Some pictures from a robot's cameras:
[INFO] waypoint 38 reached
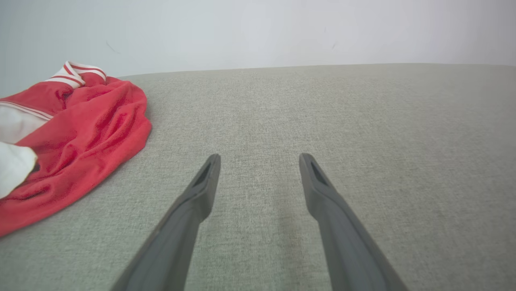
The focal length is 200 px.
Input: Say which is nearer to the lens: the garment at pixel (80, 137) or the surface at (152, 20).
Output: garment at pixel (80, 137)
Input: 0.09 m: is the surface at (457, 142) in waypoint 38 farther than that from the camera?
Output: yes
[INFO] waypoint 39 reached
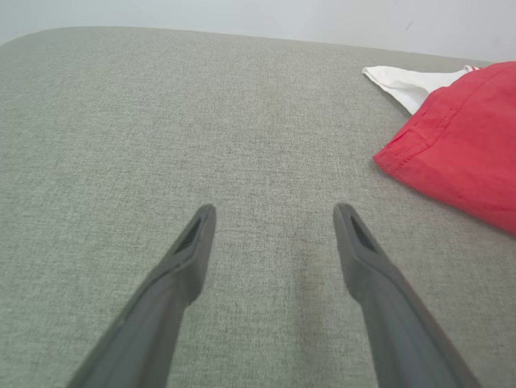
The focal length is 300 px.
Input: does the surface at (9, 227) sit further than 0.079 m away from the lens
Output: yes
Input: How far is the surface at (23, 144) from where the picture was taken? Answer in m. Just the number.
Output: 0.198
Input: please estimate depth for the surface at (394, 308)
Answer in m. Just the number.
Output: 0.067
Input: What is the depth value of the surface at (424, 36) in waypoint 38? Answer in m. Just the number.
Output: 0.534
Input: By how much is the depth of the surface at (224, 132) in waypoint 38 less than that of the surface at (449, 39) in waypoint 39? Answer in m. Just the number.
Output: 0.333
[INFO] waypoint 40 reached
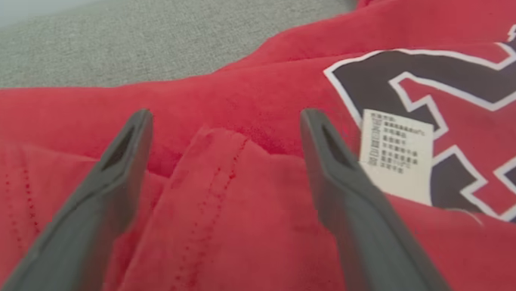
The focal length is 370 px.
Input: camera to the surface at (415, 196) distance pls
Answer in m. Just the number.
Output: 0.130
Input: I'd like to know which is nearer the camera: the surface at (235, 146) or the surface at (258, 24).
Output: surface at (235, 146)
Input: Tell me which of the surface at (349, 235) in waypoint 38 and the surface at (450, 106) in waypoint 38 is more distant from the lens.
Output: surface at (450, 106) in waypoint 38
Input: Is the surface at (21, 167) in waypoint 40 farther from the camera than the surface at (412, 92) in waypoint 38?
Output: no
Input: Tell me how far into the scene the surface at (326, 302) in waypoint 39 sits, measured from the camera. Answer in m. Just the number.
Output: 0.137
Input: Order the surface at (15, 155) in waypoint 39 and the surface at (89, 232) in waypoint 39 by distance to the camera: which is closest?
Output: surface at (89, 232) in waypoint 39
